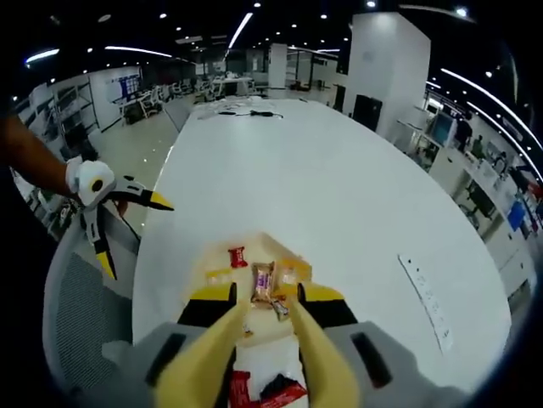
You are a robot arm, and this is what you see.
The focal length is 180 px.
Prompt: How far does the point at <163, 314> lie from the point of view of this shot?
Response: 23.1 centimeters.

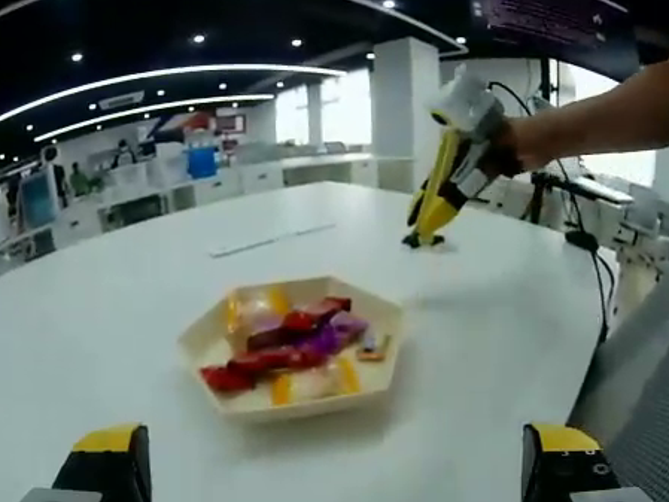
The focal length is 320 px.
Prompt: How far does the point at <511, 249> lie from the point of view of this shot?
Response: 56.4 centimeters.

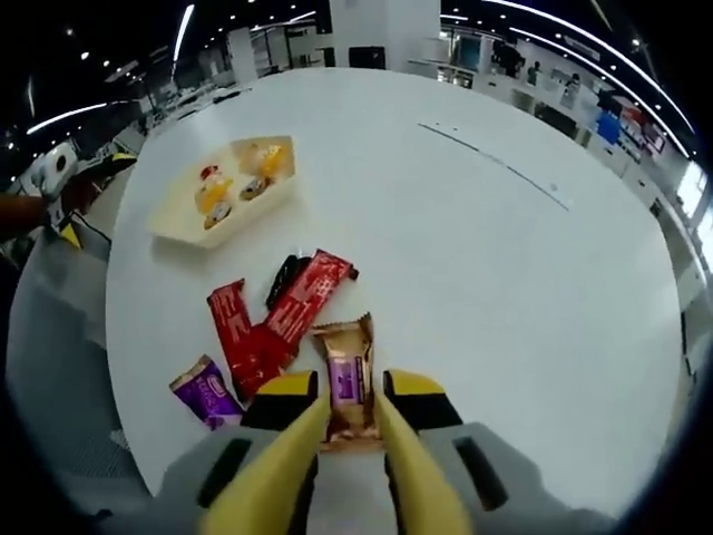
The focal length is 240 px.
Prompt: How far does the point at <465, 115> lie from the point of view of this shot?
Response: 41.0 centimeters.

